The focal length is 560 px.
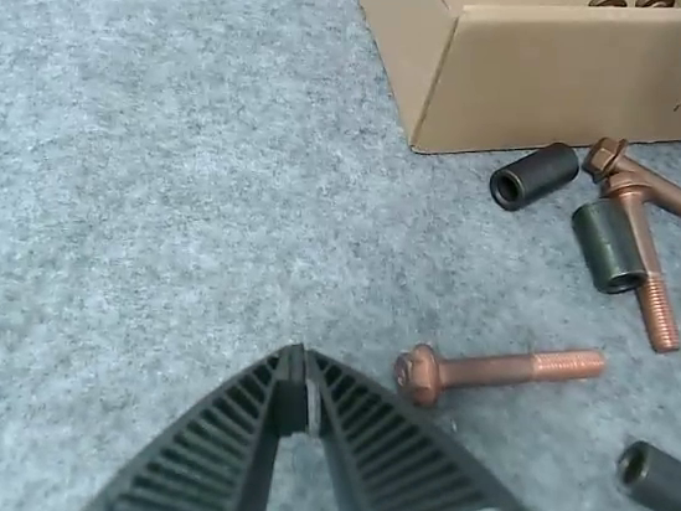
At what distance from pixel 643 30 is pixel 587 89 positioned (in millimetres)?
29

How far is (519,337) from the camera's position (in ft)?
0.664

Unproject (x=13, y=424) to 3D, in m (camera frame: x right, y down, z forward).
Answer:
(-0.096, 0.050, 0.163)

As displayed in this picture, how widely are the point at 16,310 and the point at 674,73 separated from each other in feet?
0.852

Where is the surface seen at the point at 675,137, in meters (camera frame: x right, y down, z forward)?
(0.158, -0.056, 0.267)

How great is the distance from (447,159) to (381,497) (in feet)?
0.605

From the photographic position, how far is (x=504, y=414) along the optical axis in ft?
0.613

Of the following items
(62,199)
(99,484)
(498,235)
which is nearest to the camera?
(99,484)

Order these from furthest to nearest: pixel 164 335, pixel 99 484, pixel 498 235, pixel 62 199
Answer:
pixel 498 235, pixel 62 199, pixel 164 335, pixel 99 484

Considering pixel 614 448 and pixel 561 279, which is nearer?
pixel 614 448

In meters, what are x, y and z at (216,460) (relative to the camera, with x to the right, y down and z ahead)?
(-0.020, 0.033, 0.089)

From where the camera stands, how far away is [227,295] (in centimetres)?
19.5

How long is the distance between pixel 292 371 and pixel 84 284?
0.353 ft

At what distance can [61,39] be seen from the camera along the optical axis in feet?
0.811

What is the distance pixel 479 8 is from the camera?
189 millimetres

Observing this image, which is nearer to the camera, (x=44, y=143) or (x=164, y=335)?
(x=164, y=335)

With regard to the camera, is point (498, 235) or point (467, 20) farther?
point (498, 235)

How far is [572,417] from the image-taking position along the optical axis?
0.190 meters

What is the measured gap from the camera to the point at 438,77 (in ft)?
0.681

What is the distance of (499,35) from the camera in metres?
0.194

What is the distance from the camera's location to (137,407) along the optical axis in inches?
6.73

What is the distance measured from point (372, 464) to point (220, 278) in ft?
0.398

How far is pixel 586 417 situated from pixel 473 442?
0.139 feet
